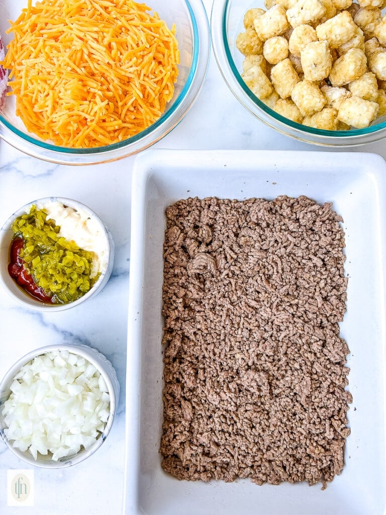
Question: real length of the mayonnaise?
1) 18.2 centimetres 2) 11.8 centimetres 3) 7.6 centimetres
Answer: 3

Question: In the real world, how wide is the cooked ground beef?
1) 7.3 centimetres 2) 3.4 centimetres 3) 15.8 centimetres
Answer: 3

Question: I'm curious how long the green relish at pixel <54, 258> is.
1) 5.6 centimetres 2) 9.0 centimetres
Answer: 2

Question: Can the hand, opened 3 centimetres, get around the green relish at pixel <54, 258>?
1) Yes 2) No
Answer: 2

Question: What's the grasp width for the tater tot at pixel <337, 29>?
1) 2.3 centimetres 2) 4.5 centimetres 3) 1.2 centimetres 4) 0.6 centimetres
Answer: 1

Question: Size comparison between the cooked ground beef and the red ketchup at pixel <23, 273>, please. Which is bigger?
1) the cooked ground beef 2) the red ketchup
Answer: 1

